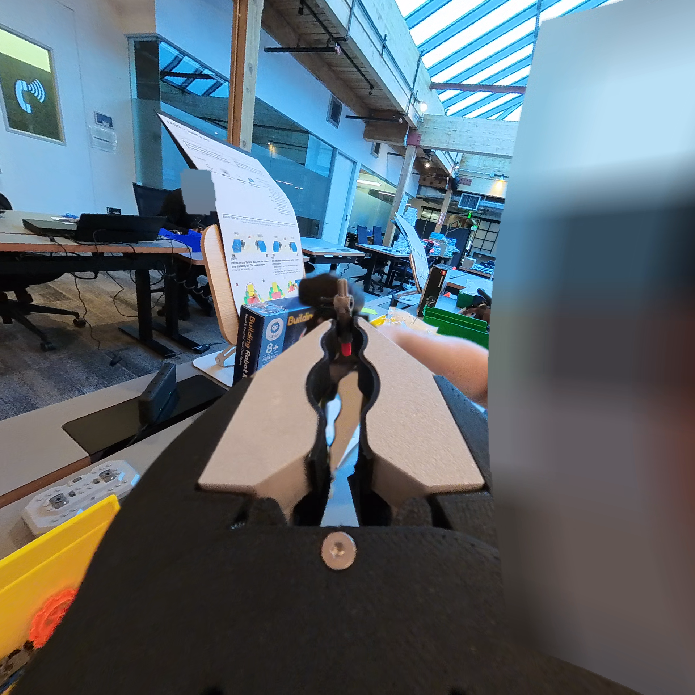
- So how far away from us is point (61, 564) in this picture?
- Roughly 0.3 m
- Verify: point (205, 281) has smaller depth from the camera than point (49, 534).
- No
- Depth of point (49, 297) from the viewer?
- Roughly 2.4 m
